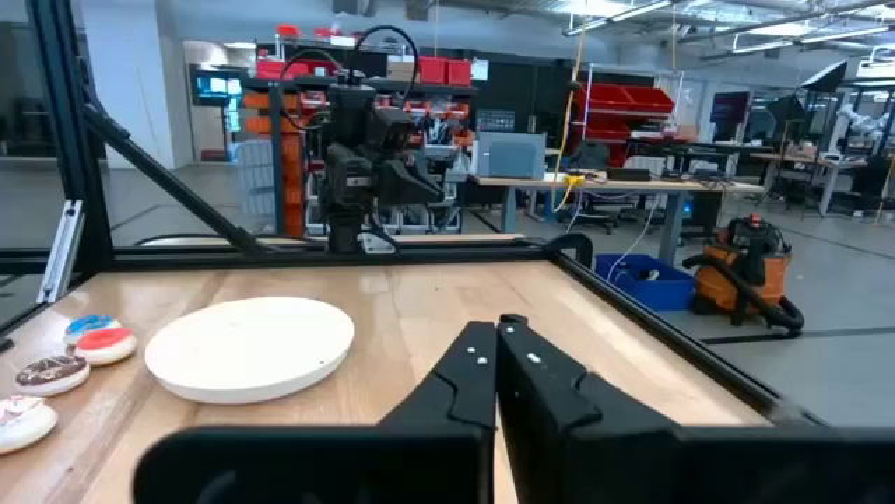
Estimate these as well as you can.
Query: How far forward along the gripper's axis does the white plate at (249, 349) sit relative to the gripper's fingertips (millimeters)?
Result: Around 303mm forward.
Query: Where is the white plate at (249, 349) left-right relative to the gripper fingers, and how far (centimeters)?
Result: It's 21.6cm left.
